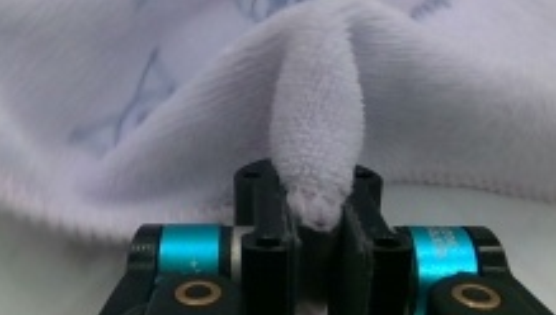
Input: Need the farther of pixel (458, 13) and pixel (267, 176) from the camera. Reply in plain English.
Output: Comparing pixel (458, 13) with pixel (267, 176), the object at greater depth is pixel (458, 13).
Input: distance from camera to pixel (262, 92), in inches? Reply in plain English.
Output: The depth of pixel (262, 92) is 4.0 in.
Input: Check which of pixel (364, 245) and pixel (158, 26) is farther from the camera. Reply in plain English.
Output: Between pixel (364, 245) and pixel (158, 26), the greater distance from the camera belongs to pixel (158, 26).
